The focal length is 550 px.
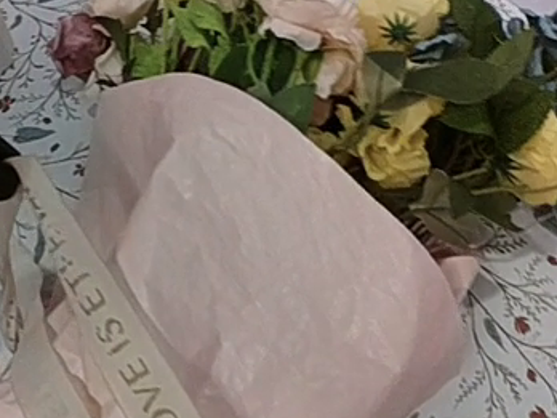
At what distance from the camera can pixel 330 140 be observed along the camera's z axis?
12.00 inches

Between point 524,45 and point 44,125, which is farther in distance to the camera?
point 44,125

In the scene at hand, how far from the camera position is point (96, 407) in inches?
7.21

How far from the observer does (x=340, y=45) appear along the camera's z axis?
11.61 inches

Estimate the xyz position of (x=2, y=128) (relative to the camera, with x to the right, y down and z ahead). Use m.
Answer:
(-0.208, -0.064, 0.374)

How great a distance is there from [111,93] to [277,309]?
17.8cm

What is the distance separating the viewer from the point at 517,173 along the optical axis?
0.283m

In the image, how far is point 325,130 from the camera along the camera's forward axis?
32.0cm

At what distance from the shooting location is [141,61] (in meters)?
0.357

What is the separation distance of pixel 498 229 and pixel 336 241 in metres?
0.153

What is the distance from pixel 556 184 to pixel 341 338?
0.153 m

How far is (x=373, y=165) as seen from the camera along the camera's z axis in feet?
0.948

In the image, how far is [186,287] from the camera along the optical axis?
202mm

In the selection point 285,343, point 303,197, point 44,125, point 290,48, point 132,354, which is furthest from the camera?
point 44,125

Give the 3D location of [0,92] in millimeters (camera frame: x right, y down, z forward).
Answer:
(-224, -100, 399)

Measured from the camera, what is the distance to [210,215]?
8.55 inches

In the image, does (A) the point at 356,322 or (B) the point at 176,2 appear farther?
(B) the point at 176,2

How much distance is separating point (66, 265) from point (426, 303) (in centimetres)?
14.8

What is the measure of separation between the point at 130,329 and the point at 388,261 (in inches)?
4.32

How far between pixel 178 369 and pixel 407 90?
0.175m

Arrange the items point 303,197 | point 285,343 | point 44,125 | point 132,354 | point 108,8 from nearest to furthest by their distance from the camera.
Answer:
point 132,354
point 285,343
point 303,197
point 108,8
point 44,125

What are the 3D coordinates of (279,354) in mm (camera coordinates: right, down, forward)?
(1, 56, 204)

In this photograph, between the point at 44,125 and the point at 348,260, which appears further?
the point at 44,125
